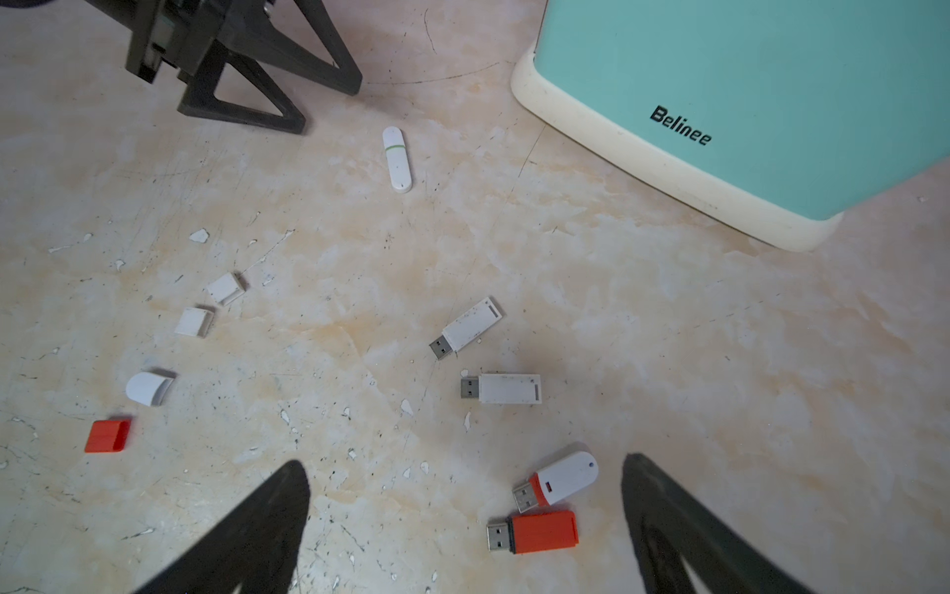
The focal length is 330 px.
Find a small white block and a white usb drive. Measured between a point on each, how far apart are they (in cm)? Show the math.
Small white block: pixel (196, 318), depth ~ 22.6 cm
White usb drive: pixel (480, 318), depth ~ 23.9 cm
Offset in the image plane ~ 19.4 cm
Depth offset = 23.9 - 22.6 = 1.3 cm
Total distance = sqrt(offset in the image plane**2 + depth offset**2) = sqrt(19.4**2 + 1.3**2) = 19.4 cm
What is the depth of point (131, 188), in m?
0.26
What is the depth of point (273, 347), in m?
0.23
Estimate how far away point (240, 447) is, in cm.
20.8
